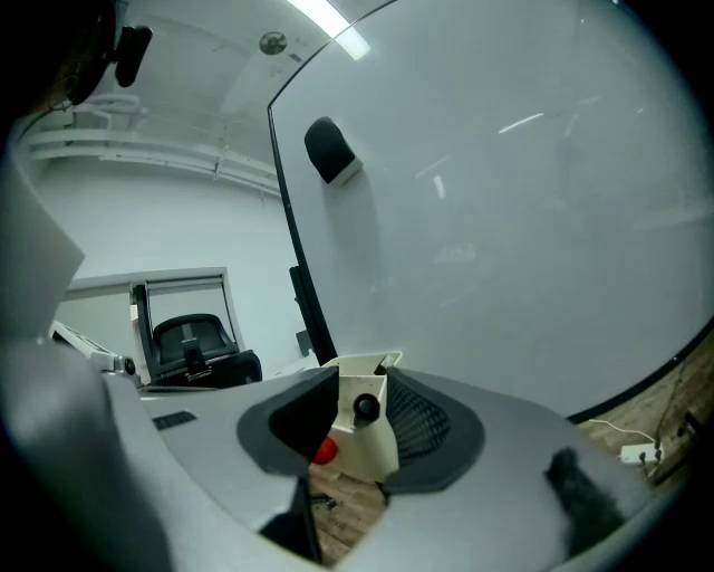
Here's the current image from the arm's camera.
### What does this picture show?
It shows a fisheye view past a gripper's dark-tipped jaws towards a cream-coloured object, with a whiteboard and an office-like room behind.

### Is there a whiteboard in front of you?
Yes, a large whiteboard fills much of the right side of the view.

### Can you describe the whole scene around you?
You are in a white-walled room with pipes and a bright light overhead, and a large glossy whiteboard stands on the right with a black-and-white eraser-like object on it. Your grey gripper jaws are at the bottom, with a cream-coloured object and something round and red between them. A black office chair is in the background on the left, and a white power strip lies on the wood-look floor at the right.

### Based on this photo, what's the distance between the point located at 357,368 and the spot at pixel 334,165? Report lengths in metres.
About 0.27 meters, straight-line.

